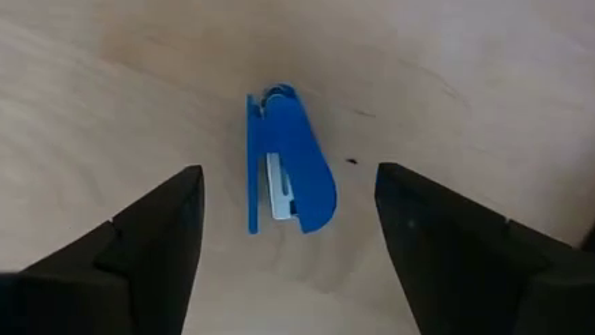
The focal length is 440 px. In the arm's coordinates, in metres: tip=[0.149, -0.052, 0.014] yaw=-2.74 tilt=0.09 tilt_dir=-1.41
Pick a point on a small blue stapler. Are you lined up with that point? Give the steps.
Small blue stapler: at (285, 161)
Spot straight below the gripper: (285, 172)
Gap right in the picture ~ 0.000 m
Gap up in the picture ~ 0.002 m
Picture right, in the arm's axes = (cos(yaw), sin(yaw)) = (cos(-2.74), sin(-2.74)) = (-0.920, -0.391)
Picture up, in the arm's axes = (-sin(yaw), cos(yaw)) = (0.391, -0.920)
Move = gap right * picture right + gap up * picture up = 0.000 * (-0.920, -0.391) + 0.002 * (0.391, -0.920) = (0.001, -0.002) m
Target = tip + move = (0.149, -0.052) + (0.001, -0.002) = (0.150, -0.054) m
Distance to move = sqrt(0.001**2 + (-0.002)**2) = 0.002 m
Lined up (within 0.02 m)? 0.002 < 0.02, so yes
